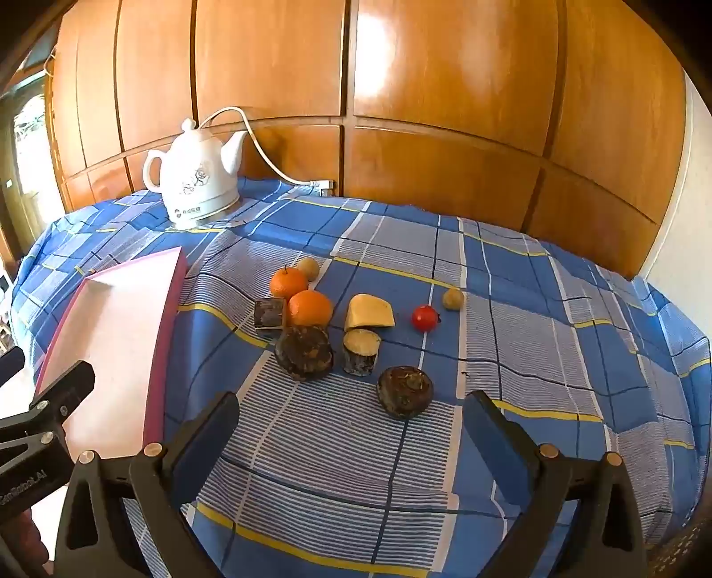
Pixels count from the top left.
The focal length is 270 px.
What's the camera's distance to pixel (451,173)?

17.5 inches.

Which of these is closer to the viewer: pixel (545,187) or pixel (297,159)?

Pixel (545,187).

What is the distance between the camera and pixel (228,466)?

6.1 inches.

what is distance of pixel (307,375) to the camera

8.1 inches.

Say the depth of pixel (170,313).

9.4 inches.

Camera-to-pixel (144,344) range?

8.8 inches.

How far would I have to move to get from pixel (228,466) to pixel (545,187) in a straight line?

24.7 inches.

